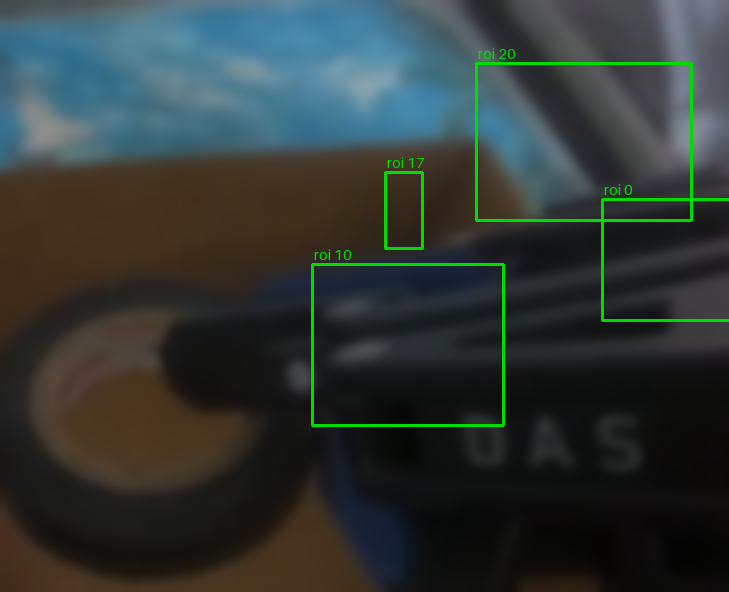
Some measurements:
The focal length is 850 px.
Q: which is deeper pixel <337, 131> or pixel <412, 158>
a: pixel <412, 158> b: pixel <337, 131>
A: b: pixel <337, 131>
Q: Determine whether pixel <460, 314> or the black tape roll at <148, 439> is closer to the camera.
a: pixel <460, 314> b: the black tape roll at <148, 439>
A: a: pixel <460, 314>
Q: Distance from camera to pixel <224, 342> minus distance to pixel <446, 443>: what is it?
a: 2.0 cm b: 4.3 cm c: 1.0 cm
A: b: 4.3 cm
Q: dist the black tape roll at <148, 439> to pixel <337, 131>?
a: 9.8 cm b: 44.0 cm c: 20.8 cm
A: c: 20.8 cm
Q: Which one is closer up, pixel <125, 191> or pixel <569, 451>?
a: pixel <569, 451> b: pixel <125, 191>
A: a: pixel <569, 451>
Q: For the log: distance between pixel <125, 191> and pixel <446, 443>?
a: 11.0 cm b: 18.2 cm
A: b: 18.2 cm
